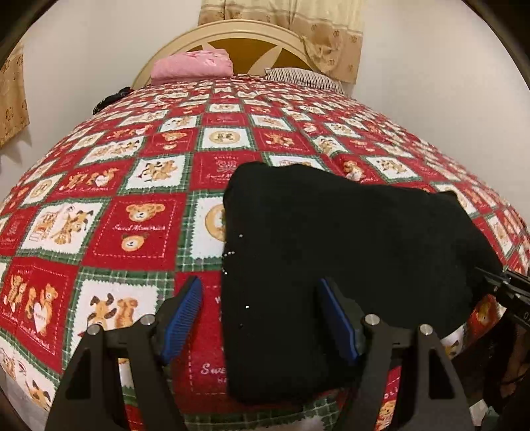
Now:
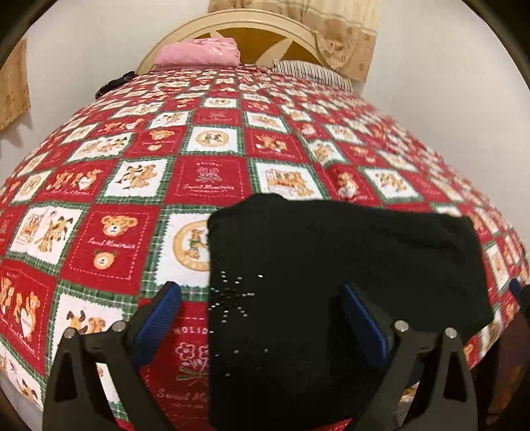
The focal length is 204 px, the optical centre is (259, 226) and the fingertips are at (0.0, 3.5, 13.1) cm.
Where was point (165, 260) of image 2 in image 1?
[199, 236]
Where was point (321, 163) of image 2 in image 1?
[327, 154]
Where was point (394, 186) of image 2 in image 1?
[395, 169]
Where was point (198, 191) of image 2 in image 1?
[221, 179]
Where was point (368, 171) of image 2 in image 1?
[370, 159]
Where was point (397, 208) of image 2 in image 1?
[399, 185]
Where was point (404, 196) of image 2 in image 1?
[405, 176]
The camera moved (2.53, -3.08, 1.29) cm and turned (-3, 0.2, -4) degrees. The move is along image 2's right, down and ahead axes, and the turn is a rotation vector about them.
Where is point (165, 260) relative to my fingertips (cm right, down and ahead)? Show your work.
Same point in image 1: (199, 236)
Lens distortion: too large to triangulate
Depth by eye ≈ 14.9 cm
Right of the camera ≈ -7.5 cm
Down from the camera ≈ 2.7 cm
From the fingertips = (right, down, depth) − fingertips = (-7.5, 2.7, 14.9) − (0.0, 3.5, 13.1) = (-7.5, -0.8, 1.8) cm
Would the fingertips close on that exact spot? no
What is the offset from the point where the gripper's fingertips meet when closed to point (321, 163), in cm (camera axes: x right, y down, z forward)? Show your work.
Same point in image 1: (327, 154)
Lens distortion: too large to triangulate
Depth by eye ≈ 28.8 cm
Right of the camera ≈ 9.5 cm
Down from the camera ≈ -9.4 cm
From the fingertips = (right, down, depth) − fingertips = (9.5, -9.4, 28.8) − (0.0, 3.5, 13.1) = (9.5, -12.9, 15.7) cm
Would the fingertips close on that exact spot? no
